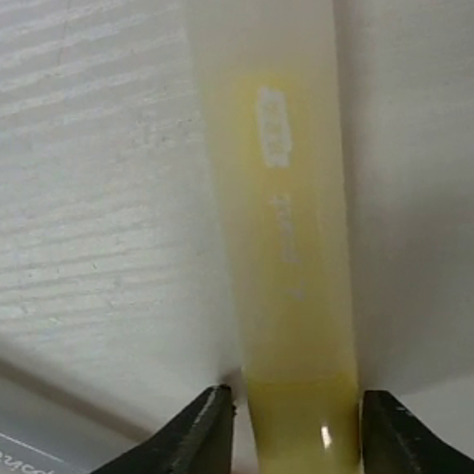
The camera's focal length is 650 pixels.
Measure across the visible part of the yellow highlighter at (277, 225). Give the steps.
Actual span ≈ 2.3 cm
Opposite edges: (221, 230), (345, 221)
Apparent span = √((345 − 221)² + (230 − 221)²) = 124 px
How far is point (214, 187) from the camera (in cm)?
11.5
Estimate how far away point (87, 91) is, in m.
0.113
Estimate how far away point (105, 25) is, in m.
0.108
